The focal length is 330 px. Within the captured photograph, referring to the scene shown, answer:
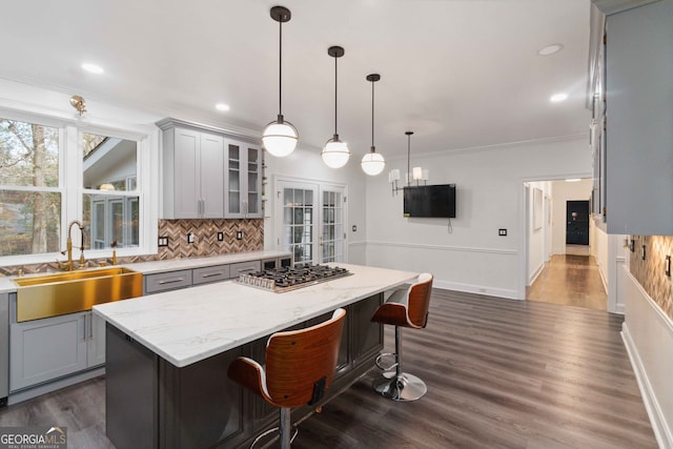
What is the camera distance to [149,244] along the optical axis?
12.6ft

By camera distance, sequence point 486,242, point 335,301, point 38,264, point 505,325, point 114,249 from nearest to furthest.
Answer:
point 335,301, point 38,264, point 114,249, point 505,325, point 486,242

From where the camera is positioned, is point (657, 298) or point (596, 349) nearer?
point (657, 298)

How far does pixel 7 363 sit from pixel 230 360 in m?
1.96

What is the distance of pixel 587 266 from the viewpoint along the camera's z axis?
8.96 meters

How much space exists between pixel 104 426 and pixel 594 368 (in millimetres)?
4093

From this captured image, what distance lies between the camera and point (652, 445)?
6.74 ft

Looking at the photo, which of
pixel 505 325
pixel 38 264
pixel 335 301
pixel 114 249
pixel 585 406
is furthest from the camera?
pixel 505 325

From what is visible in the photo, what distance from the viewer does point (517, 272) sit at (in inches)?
213

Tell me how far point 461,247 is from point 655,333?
3645 mm

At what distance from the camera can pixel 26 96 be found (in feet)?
9.75

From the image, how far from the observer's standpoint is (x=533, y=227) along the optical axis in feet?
24.1

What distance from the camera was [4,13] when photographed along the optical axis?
6.61ft

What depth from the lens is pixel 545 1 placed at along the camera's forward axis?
190 centimetres

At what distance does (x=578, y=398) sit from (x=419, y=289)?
159cm

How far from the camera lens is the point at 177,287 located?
338 cm

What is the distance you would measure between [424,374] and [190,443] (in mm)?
2015

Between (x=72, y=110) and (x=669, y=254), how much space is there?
16.5 feet

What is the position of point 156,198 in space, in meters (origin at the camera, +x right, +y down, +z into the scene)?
(-2.13, -0.31, 3.85)

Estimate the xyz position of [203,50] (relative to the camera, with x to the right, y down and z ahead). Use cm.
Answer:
(-101, -131, 247)

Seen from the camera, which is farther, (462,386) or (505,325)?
(505,325)

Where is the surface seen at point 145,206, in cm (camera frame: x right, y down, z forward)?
(-223, -21, 381)
